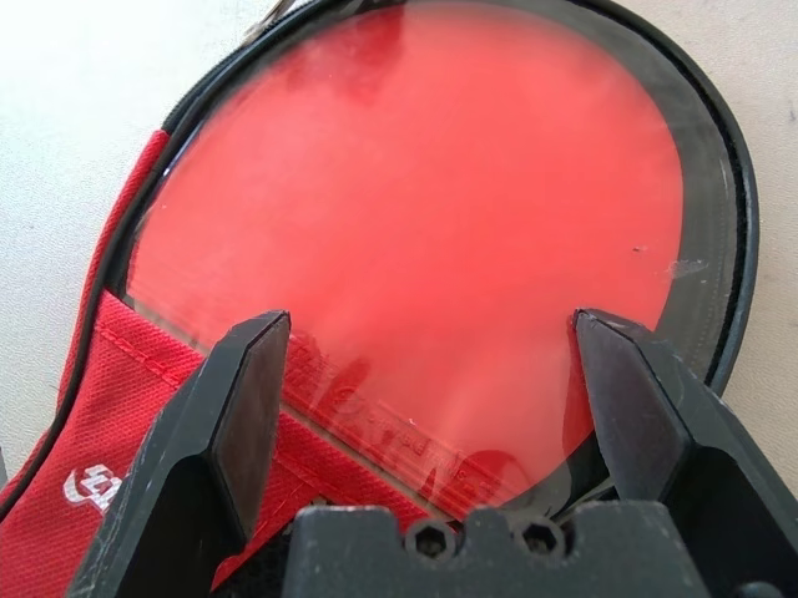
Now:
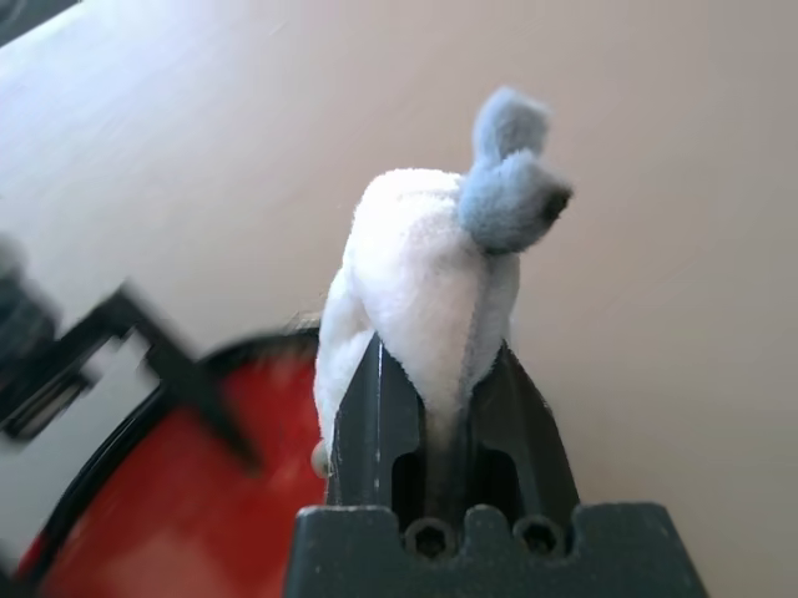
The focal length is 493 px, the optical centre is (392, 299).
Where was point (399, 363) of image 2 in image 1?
moved
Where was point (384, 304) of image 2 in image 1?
out of view
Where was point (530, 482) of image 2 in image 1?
on the gripper
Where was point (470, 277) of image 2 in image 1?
out of view
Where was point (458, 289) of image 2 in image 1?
out of view
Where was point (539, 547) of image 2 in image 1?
on the gripper
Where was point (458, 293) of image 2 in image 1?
out of view
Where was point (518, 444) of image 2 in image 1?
on the gripper
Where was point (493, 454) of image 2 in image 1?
on the gripper
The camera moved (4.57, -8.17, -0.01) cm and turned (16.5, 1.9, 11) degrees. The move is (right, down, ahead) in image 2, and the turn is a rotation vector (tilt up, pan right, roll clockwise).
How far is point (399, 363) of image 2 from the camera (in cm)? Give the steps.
Match in image 1: it moved, so can't triangulate
Depth by eye ≈ 10.1 cm
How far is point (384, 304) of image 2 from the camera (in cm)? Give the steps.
Match in image 1: out of view, so can't triangulate
Depth by eye ≈ 10.3 cm
